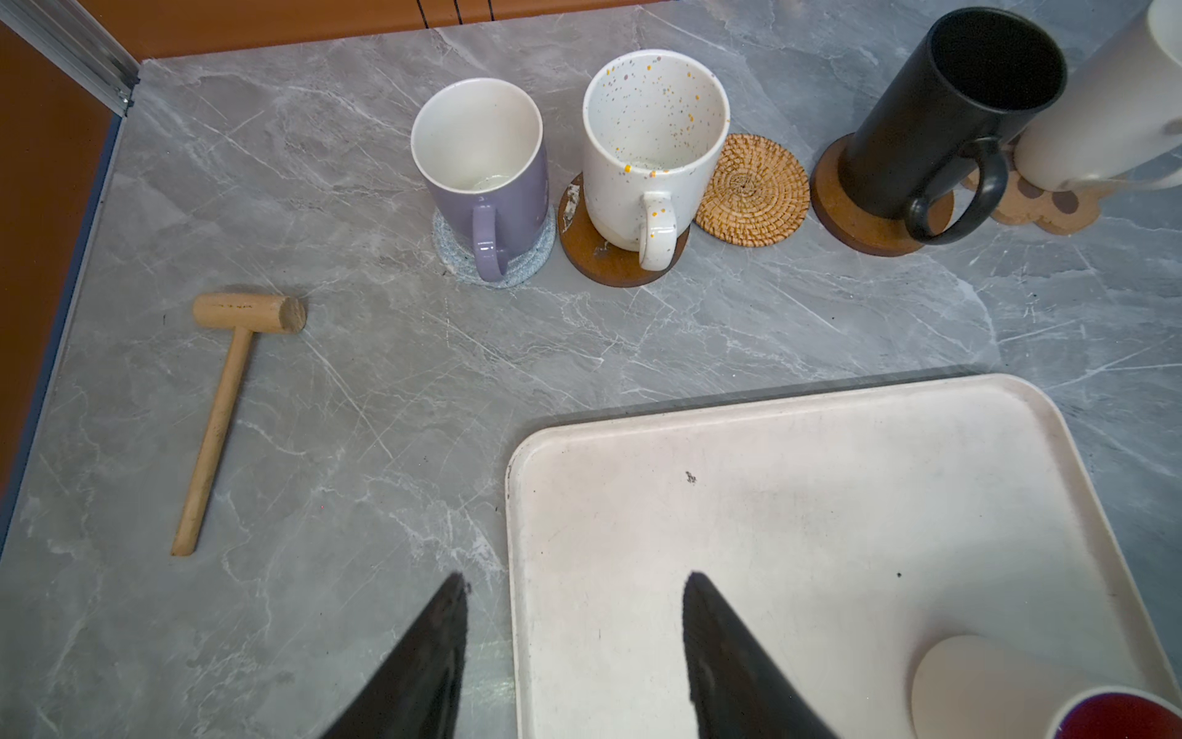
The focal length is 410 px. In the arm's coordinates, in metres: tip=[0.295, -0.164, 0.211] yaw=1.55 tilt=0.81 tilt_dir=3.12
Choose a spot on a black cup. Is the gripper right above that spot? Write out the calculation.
Black cup: at (947, 116)
Where the gripper would land: (579, 546)
Offset right in the image ≈ 0.230 m
Offset up in the image ≈ 0.236 m
Image right, in the arm's axes = (cos(yaw), sin(yaw)) = (cos(1.55), sin(1.55)) = (0.021, 1.000)
Image up, in the arm's axes = (-sin(yaw), cos(yaw)) = (-1.000, 0.021)
Move = offset right × image right + offset up × image up = 0.230 × (0.021, 1.000) + 0.236 × (-1.000, 0.021) = (-0.231, 0.235) m
Target = tip + move = (0.295, -0.164) + (-0.231, 0.235) = (0.064, 0.071) m
Distance to move = √((-0.231)² + 0.235²) = 0.330 m
Lined up (within 0.02 m)? 0.330 ≥ 0.02, so no
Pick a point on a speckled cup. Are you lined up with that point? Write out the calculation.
Speckled cup: at (653, 140)
Where the gripper would land: (579, 546)
Offset right in the image ≈ 0.059 m
Offset up in the image ≈ 0.276 m
Image right, in the arm's axes = (cos(yaw), sin(yaw)) = (cos(1.55), sin(1.55)) = (0.021, 1.000)
Image up, in the arm's axes = (-sin(yaw), cos(yaw)) = (-1.000, 0.021)
Move = offset right × image right + offset up × image up = 0.059 × (0.021, 1.000) + 0.276 × (-1.000, 0.021) = (-0.275, 0.065) m
Target = tip + move = (0.295, -0.164) + (-0.275, 0.065) = (0.020, -0.099) m
Distance to move = √((-0.275)² + 0.065²) = 0.283 m
Lined up (within 0.02 m)? 0.283 ≥ 0.02, so no
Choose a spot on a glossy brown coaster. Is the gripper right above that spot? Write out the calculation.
Glossy brown coaster: at (601, 256)
Where the gripper would land: (579, 546)
Offset right in the image ≈ 0.018 m
Offset up in the image ≈ 0.201 m
Image right, in the arm's axes = (cos(yaw), sin(yaw)) = (cos(1.55), sin(1.55)) = (0.021, 1.000)
Image up, in the arm's axes = (-sin(yaw), cos(yaw)) = (-1.000, 0.021)
Move = offset right × image right + offset up × image up = 0.018 × (0.021, 1.000) + 0.201 × (-1.000, 0.021) = (-0.201, 0.022) m
Target = tip + move = (0.295, -0.164) + (-0.201, 0.022) = (0.094, -0.142) m
Distance to move = √((-0.201)² + 0.022²) = 0.202 m
Lined up (within 0.02 m)? 0.202 ≥ 0.02, so no
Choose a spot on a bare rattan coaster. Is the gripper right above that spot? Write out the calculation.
Bare rattan coaster: at (751, 188)
Where the gripper would land: (579, 546)
Offset right in the image ≈ 0.149 m
Offset up in the image ≈ 0.264 m
Image right, in the arm's axes = (cos(yaw), sin(yaw)) = (cos(1.55), sin(1.55)) = (0.021, 1.000)
Image up, in the arm's axes = (-sin(yaw), cos(yaw)) = (-1.000, 0.021)
Move = offset right × image right + offset up × image up = 0.149 × (0.021, 1.000) + 0.264 × (-1.000, 0.021) = (-0.261, 0.155) m
Target = tip + move = (0.295, -0.164) + (-0.261, 0.155) = (0.034, -0.009) m
Distance to move = √((-0.261)² + 0.155²) = 0.304 m
Lined up (within 0.02 m)? 0.304 ≥ 0.02, so no
